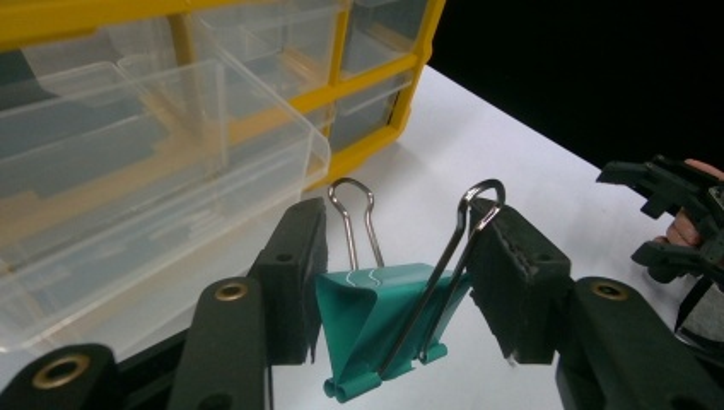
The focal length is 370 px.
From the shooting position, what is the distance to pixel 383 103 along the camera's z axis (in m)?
0.41

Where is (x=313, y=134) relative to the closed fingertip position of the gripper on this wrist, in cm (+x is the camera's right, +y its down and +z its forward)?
(-2.9, -3.6, 3.5)

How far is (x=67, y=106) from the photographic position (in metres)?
0.14

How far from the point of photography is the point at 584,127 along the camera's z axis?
940mm

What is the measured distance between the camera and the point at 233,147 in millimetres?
202

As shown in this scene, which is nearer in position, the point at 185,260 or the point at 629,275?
the point at 185,260

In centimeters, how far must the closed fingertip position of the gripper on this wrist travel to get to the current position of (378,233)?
26.3

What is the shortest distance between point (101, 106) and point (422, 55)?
311mm

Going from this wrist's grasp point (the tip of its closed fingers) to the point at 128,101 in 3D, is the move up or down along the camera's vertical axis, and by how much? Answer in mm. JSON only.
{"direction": "up", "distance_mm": 51}

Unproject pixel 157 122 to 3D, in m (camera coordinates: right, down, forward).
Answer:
(-0.095, -0.039, 0.171)

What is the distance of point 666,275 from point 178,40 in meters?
0.48

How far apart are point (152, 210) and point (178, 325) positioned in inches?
8.11

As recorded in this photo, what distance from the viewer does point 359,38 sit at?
30.1 centimetres

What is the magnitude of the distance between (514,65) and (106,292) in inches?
42.13

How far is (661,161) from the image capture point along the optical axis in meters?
0.36

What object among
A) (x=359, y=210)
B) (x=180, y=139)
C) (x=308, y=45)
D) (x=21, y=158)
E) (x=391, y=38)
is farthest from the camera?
(x=359, y=210)

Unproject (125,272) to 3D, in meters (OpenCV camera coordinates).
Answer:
(-0.070, 0.020, 0.109)

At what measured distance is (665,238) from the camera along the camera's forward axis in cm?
37.4

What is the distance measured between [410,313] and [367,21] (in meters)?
0.27

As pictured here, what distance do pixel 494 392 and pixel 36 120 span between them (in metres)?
0.33

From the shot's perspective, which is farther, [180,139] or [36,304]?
[180,139]

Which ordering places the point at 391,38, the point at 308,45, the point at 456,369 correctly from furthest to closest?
1. the point at 391,38
2. the point at 456,369
3. the point at 308,45

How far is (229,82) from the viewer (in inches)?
7.01

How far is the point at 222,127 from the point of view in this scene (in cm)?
19.7

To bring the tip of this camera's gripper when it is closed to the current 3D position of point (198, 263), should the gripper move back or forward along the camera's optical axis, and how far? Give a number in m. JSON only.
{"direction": "forward", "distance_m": 0.053}

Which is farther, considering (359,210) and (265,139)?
(359,210)

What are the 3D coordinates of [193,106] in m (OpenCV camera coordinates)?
(-0.081, -0.048, 0.178)
